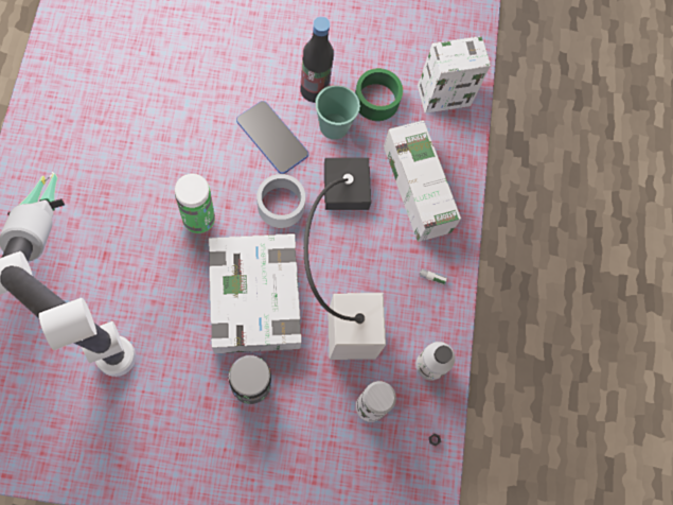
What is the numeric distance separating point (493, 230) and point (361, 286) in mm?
832

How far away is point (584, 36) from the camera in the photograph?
242.4 cm

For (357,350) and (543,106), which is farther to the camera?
(543,106)

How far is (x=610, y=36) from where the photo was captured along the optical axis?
243.2 centimetres

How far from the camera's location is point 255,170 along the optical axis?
1532mm

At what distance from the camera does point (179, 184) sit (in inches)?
53.25

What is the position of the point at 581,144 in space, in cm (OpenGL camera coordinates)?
(71.3, 31.4, -230.7)

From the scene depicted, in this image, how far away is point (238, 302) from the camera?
1387 mm

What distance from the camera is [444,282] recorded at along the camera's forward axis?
147.9 cm

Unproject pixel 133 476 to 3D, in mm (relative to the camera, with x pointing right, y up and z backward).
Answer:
(-352, -387, -1337)

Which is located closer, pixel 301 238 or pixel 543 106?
pixel 301 238

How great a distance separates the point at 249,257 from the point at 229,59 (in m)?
0.452

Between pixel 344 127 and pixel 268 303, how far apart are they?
1.238 feet

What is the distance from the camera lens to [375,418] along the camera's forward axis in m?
1.342

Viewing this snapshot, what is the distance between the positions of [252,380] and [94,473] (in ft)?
1.064

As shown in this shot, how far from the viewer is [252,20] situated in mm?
1637

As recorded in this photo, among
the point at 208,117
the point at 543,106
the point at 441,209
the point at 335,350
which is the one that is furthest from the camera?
the point at 543,106
